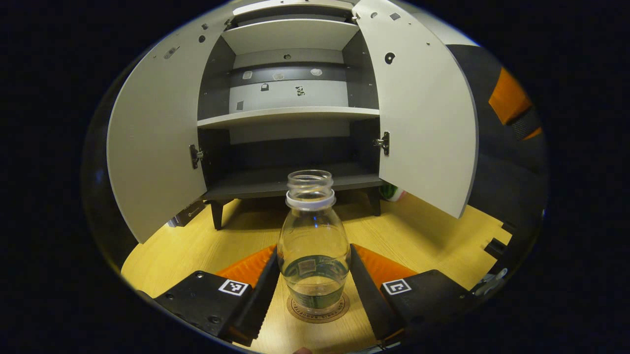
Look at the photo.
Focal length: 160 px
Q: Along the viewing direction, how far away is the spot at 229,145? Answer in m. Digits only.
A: 0.519
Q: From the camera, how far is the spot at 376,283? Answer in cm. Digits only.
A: 7.1
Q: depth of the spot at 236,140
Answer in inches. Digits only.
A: 21.0
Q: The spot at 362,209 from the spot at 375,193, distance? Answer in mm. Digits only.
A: 92
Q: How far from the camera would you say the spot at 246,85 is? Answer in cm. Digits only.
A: 48.8
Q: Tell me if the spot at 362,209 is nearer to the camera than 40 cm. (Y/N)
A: N.
